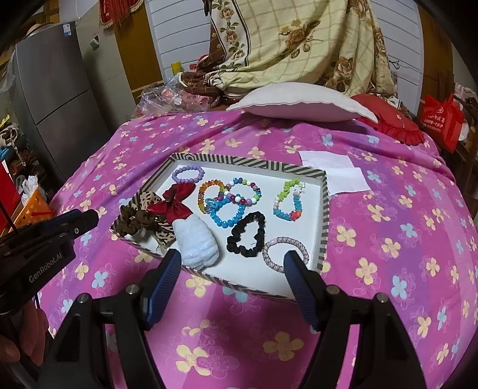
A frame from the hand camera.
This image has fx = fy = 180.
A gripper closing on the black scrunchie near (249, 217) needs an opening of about 4.7cm.
